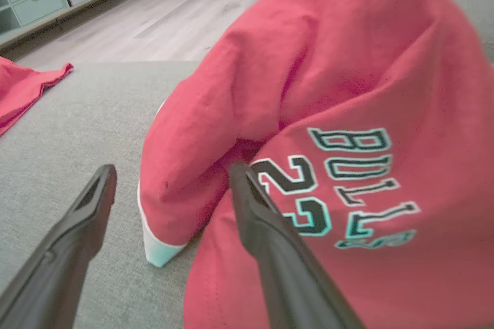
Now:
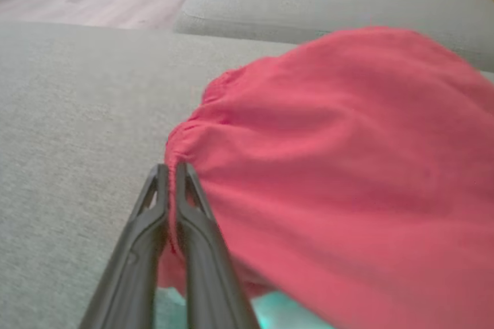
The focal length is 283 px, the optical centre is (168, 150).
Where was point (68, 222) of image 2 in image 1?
hidden
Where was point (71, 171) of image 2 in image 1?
hidden
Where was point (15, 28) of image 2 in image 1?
[117, 69]
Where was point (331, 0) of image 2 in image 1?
hidden
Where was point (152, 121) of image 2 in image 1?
hidden
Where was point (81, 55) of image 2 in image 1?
hidden
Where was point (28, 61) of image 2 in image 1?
[141, 98]
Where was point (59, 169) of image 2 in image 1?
hidden
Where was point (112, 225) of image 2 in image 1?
hidden
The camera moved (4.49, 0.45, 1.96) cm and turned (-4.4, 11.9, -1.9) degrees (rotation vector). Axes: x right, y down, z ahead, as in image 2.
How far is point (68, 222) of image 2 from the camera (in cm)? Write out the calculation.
In image 1: hidden, so can't triangulate
Estimated depth ≈ 14.1 cm
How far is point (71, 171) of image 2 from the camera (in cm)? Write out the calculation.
In image 1: hidden, so can't triangulate
Estimated depth ≈ 16.3 cm
